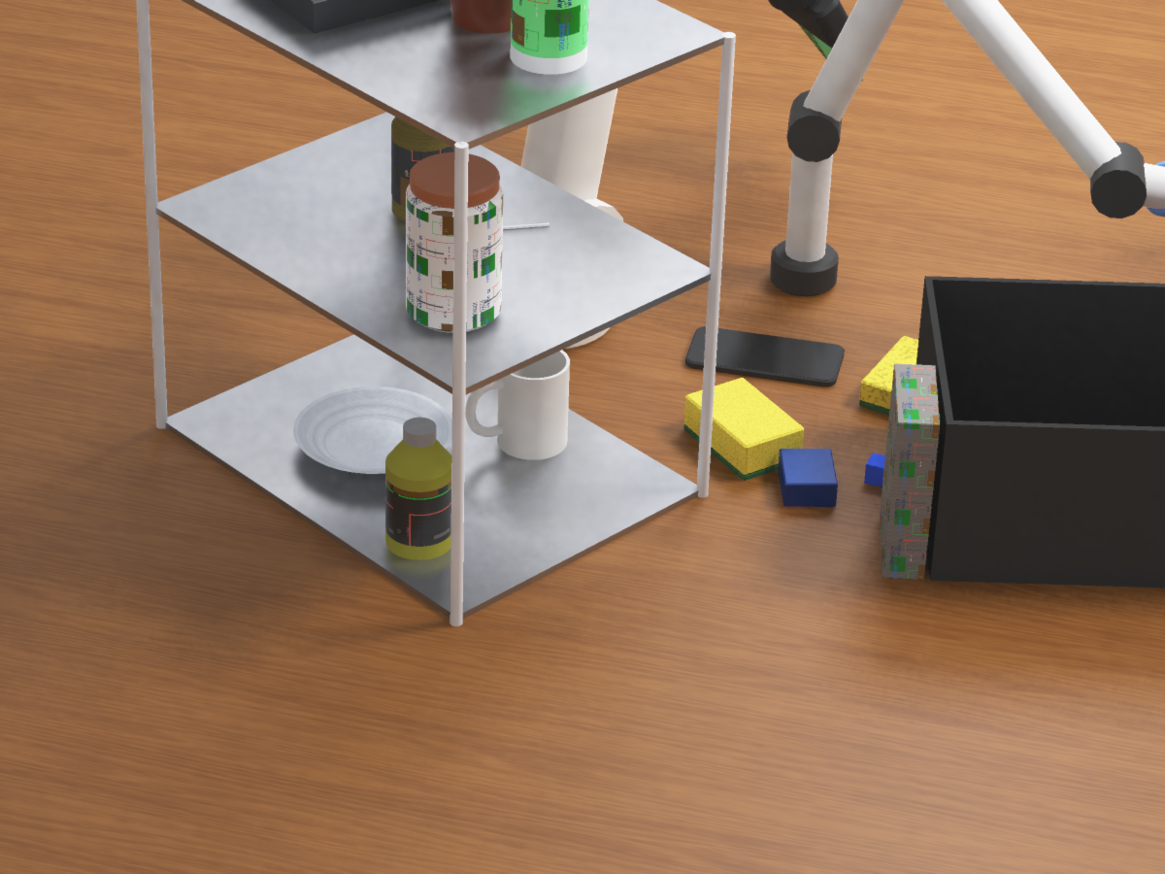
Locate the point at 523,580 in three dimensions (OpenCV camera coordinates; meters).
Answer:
(-0.053, 0.129, 3.026)

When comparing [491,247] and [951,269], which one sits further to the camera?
[951,269]

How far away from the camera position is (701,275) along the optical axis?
3.024m

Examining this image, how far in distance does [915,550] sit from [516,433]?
0.404 meters

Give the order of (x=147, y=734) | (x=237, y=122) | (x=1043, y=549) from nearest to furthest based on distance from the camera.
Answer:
1. (x=147, y=734)
2. (x=1043, y=549)
3. (x=237, y=122)

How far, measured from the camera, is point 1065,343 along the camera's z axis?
3.213 metres

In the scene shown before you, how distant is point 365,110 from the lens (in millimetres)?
3797

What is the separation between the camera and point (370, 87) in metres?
2.798

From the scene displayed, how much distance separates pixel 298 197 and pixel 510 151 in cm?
63.6

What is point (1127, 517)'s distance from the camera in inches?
118.71

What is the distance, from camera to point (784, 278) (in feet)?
11.383

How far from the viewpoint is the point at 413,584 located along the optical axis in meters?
3.016

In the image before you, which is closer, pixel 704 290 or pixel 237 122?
pixel 704 290

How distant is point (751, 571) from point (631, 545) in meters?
0.116

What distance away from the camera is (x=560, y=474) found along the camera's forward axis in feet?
10.407

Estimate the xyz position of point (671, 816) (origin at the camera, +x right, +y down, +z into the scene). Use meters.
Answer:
(0.073, 0.313, 2.763)

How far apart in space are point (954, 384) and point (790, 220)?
1.020 ft
